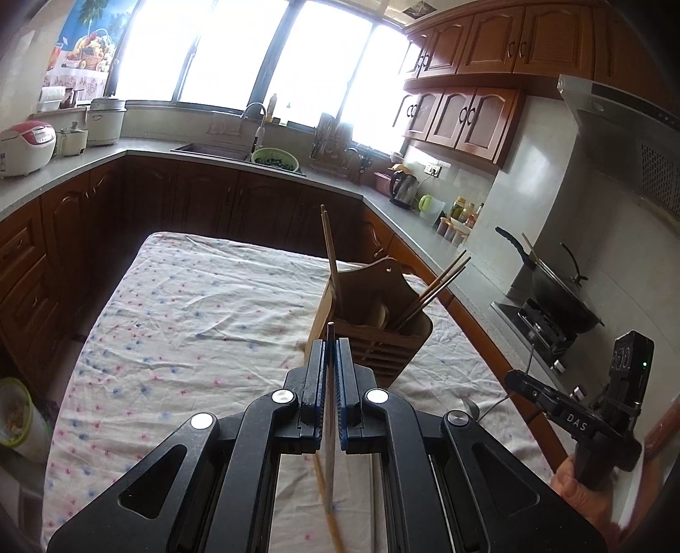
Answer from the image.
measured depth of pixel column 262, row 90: 1588 mm.
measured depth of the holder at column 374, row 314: 350 mm.
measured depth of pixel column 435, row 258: 899 mm.
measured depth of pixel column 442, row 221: 1292 mm.
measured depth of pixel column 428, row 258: 895 mm.
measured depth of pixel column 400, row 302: 374 mm.
